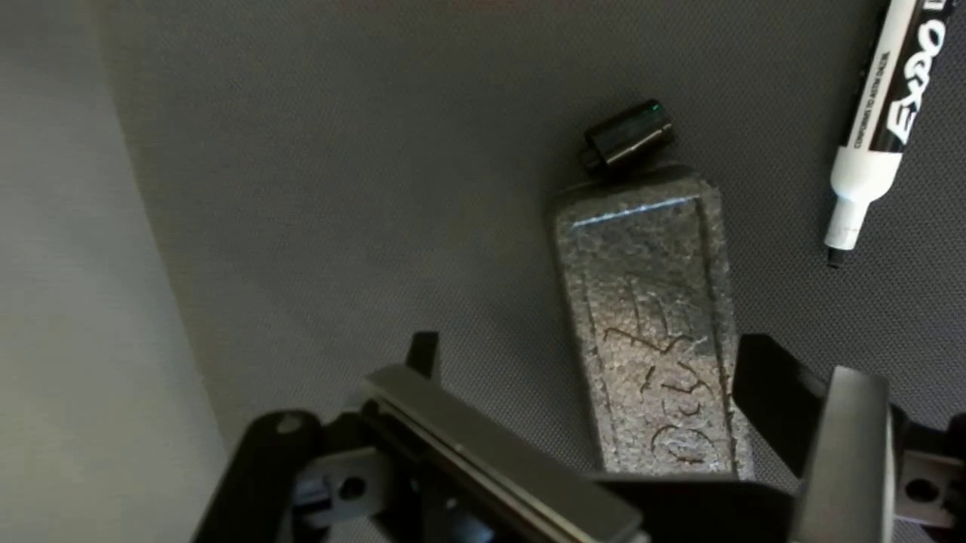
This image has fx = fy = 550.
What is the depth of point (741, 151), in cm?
18.1
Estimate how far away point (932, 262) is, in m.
0.187
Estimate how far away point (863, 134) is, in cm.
16.7
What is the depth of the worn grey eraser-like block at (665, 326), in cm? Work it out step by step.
Real size ~ 4.8 cm
Opposite edges: (575, 337), (733, 318)
Size in the image = sqrt((733 - 575)**2 + (337 - 318)**2) = 159 px
Distance from the camera = focal length * real size / size in the image = 550 * 4.8 / 159 = 16.6 cm
